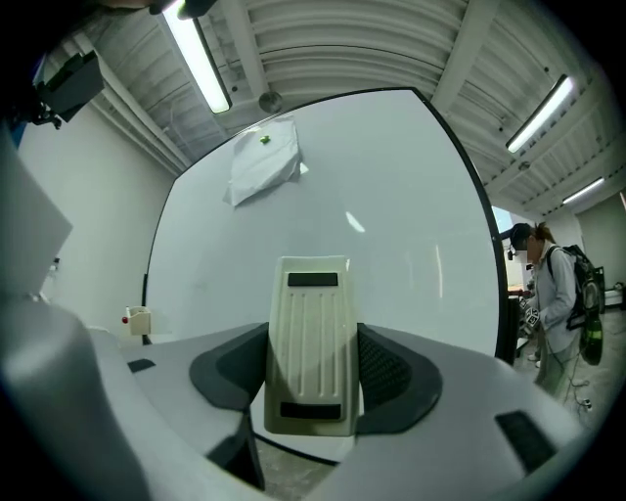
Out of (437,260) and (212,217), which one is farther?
(212,217)

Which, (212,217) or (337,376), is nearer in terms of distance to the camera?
(337,376)

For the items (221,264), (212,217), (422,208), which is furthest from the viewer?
(212,217)

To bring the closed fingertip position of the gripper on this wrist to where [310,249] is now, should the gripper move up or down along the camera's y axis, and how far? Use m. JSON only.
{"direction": "up", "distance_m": 0.056}

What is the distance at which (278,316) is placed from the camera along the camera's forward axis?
0.084 m

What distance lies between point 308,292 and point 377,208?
17.7 centimetres

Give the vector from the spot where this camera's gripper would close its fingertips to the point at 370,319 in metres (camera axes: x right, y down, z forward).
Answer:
(0.082, 0.037, 0.070)

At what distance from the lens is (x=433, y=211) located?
0.583 ft

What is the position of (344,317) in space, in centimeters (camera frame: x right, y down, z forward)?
(1.9, 4.0, 8.3)

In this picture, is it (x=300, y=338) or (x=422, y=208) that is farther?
(x=422, y=208)

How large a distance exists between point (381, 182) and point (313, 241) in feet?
0.484

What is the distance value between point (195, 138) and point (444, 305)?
267.5cm

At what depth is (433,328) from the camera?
146mm

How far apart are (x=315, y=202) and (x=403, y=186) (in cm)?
14.7

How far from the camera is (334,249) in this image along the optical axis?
0.216m

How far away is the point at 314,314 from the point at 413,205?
8.26 inches

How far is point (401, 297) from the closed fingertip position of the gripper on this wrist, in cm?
13.7

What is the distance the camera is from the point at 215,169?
434 millimetres

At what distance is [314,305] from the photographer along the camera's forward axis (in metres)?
0.087

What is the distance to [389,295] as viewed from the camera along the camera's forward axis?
0.176 metres

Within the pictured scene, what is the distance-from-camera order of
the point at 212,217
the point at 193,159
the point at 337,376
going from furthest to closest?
the point at 193,159 > the point at 212,217 > the point at 337,376

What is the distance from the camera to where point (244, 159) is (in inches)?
14.54

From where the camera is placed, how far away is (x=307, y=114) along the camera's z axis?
33.8cm

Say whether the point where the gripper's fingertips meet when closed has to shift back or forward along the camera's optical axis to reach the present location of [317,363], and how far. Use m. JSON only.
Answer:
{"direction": "back", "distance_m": 0.034}

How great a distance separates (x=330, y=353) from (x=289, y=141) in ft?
1.377

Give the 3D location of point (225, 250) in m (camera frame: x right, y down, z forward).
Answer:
(-0.192, 0.001, 0.300)

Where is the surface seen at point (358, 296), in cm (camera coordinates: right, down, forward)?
(6.1, 6.1, 18.9)
